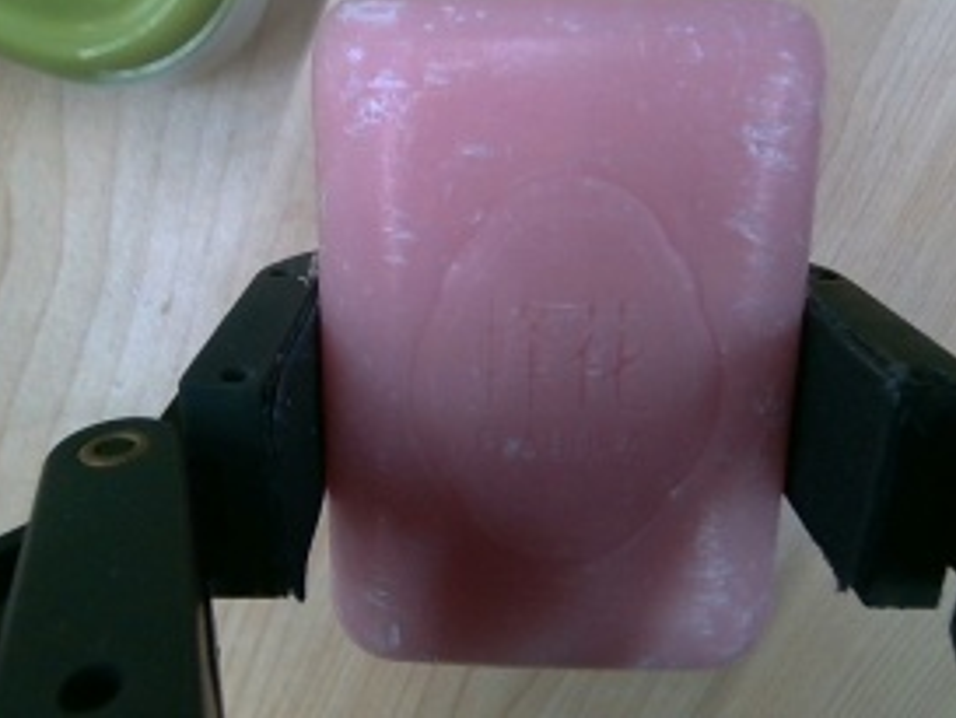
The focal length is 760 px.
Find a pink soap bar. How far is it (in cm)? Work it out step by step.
Pixel: (565, 134)
Edges: (323, 330), (796, 330)
Size in the image = 796 - 323 = 473 px
True size ≈ 4.8 cm
Distance from the camera = focal length × true size / size in the image = 760 × 4.8 / 473 = 7.7 cm
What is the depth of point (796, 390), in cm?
8.2
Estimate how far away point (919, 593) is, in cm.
7.2
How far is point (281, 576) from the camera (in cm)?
7.4
